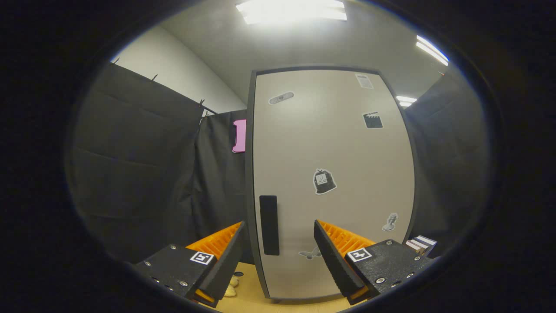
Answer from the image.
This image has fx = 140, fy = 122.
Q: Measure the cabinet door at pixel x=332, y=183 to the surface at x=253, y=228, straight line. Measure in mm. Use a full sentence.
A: The actual distance between the cabinet door at pixel x=332, y=183 and the surface at x=253, y=228 is close to 187 mm.
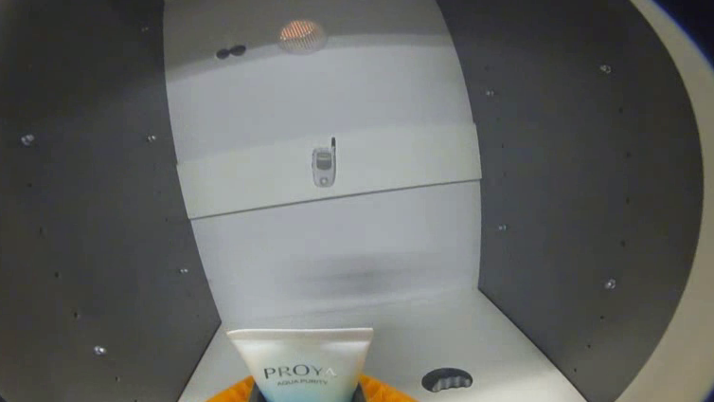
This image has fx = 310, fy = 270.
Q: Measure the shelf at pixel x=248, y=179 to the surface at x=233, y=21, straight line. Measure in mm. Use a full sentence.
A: The actual distance between the shelf at pixel x=248, y=179 and the surface at x=233, y=21 is close to 231 mm.
